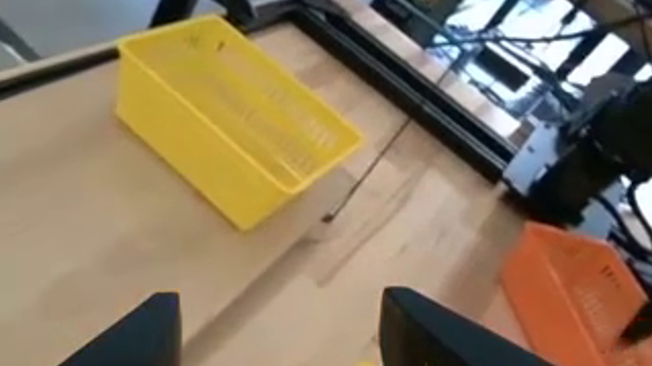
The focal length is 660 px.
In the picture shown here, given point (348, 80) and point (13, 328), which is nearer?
point (13, 328)

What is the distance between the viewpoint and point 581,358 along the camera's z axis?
0.539 meters

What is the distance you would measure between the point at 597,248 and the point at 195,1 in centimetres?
46.3

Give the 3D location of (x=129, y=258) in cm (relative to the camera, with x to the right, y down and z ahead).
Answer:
(-11.6, 4.5, 37.7)

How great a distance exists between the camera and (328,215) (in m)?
0.569

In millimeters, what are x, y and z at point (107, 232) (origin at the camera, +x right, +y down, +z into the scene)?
(-131, 29, 381)

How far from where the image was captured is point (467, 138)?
0.775m

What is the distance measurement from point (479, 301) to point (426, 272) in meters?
0.053

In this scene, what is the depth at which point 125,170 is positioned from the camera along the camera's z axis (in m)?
0.425

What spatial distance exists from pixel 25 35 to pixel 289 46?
147.6 centimetres

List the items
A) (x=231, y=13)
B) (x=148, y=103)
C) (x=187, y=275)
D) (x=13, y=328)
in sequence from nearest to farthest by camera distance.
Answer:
(x=13, y=328)
(x=187, y=275)
(x=148, y=103)
(x=231, y=13)

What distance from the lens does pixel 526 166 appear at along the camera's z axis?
30.10 inches

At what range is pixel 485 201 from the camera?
727 mm

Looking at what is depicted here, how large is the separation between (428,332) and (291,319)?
0.384m

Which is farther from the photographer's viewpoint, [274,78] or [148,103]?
[274,78]

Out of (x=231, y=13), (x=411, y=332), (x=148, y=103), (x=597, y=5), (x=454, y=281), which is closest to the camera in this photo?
(x=411, y=332)

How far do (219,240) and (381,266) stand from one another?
179 millimetres

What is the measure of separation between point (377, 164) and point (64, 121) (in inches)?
13.11

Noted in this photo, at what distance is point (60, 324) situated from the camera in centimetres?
32.2

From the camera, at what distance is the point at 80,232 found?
369 mm

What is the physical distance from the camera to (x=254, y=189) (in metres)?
0.421

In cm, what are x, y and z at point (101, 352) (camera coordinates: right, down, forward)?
(-2.8, 2.1, 7.7)

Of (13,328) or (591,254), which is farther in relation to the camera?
(591,254)
